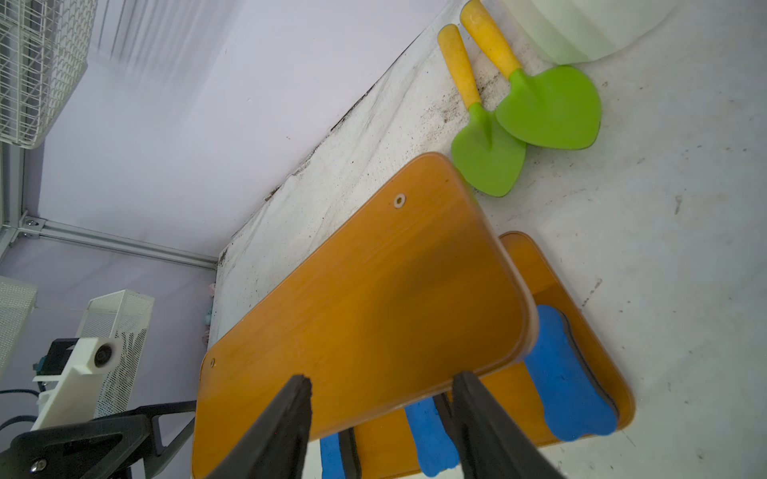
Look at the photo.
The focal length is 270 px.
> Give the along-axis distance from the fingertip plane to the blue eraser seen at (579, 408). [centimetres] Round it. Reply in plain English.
Looks like 3 centimetres.
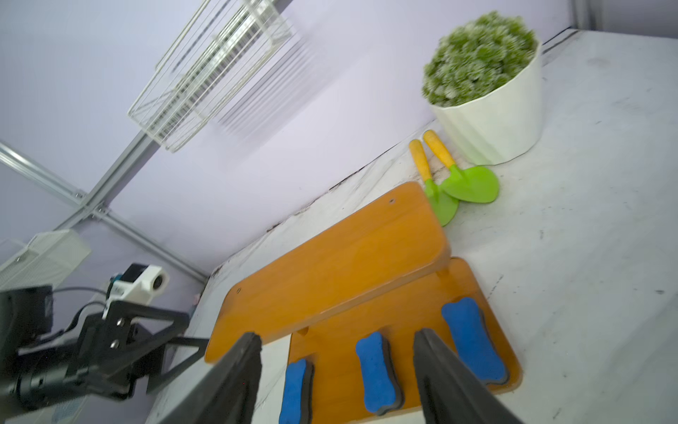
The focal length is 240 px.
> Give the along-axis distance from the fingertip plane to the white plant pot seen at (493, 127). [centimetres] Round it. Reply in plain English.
Looks like 26 centimetres.
